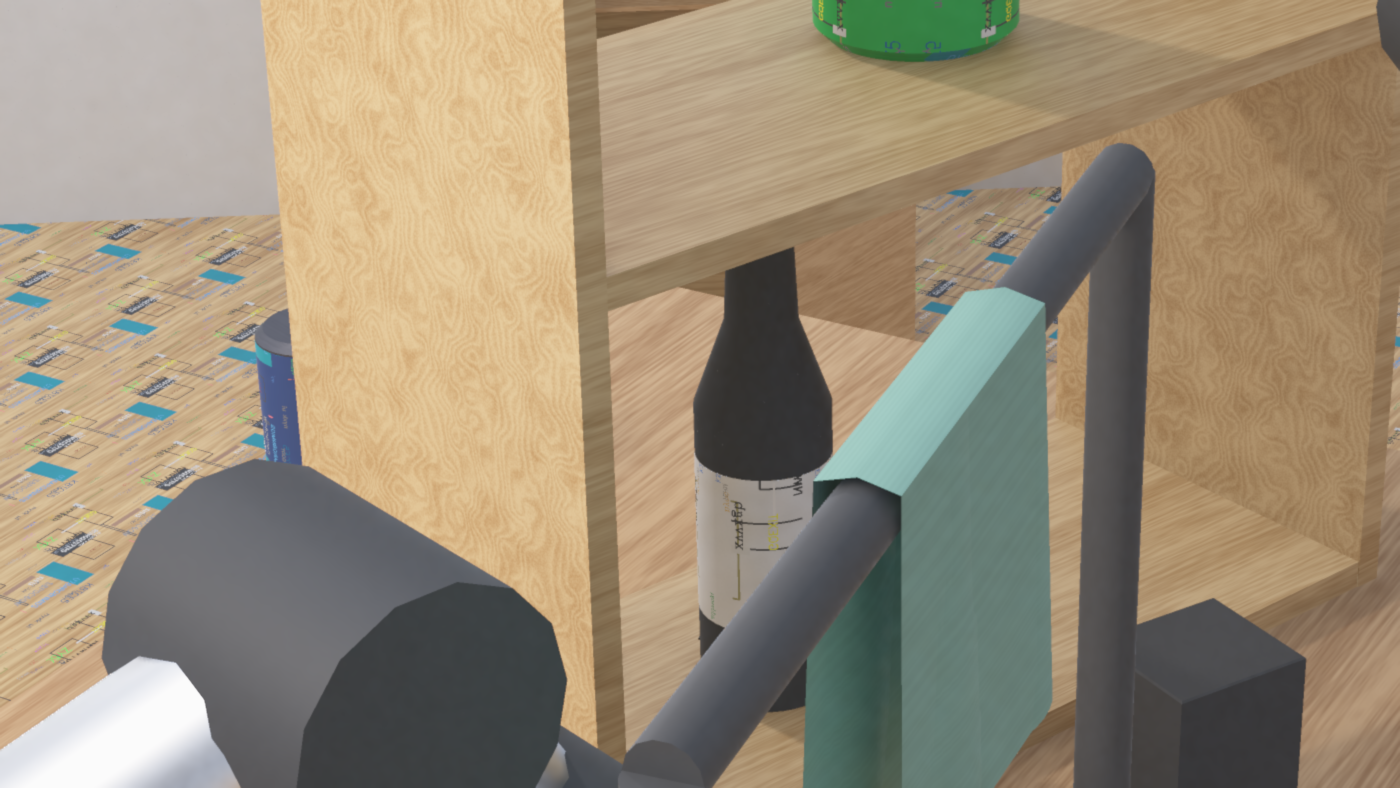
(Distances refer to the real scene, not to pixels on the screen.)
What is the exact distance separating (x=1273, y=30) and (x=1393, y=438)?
2.116 meters

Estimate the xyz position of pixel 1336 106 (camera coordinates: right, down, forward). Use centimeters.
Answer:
(28.7, -13.0, 142.8)

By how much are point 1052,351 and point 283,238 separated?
239.0cm

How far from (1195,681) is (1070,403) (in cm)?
39.2

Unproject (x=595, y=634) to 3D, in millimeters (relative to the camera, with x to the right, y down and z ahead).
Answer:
(-39, 91, 1196)

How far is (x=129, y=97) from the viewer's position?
396.2 centimetres

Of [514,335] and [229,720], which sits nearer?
[229,720]

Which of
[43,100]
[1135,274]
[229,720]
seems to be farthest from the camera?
[43,100]

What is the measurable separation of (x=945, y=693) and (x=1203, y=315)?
66.6 centimetres

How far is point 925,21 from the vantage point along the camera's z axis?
1317 millimetres

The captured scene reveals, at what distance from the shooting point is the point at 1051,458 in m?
1.606

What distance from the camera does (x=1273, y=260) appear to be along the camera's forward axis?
148.8 cm

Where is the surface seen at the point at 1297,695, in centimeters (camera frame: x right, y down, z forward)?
(24.1, 12.2, 127.9)

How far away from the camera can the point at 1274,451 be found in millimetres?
1526

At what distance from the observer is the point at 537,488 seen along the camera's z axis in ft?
3.921

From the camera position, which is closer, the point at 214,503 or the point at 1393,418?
the point at 214,503

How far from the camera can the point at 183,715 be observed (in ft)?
3.197

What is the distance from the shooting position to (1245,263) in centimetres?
150.4

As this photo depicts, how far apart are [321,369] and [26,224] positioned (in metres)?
2.820

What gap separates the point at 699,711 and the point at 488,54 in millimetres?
435

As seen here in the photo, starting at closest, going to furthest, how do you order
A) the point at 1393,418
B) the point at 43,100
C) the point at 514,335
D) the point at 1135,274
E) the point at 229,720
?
the point at 229,720 → the point at 1135,274 → the point at 514,335 → the point at 1393,418 → the point at 43,100

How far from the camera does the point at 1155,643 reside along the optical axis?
128.5cm
